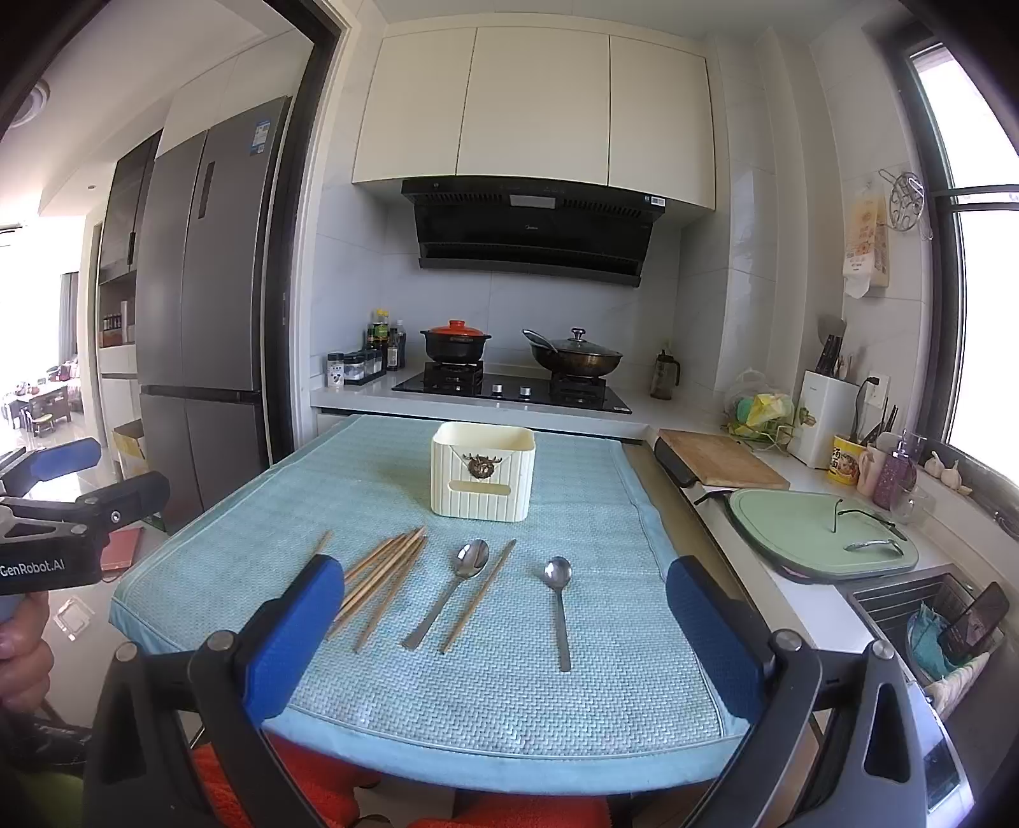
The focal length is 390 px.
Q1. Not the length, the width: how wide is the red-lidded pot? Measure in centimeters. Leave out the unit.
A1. 20.3

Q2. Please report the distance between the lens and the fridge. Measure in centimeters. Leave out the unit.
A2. 104.7

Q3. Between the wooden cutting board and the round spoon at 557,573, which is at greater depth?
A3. wooden cutting board

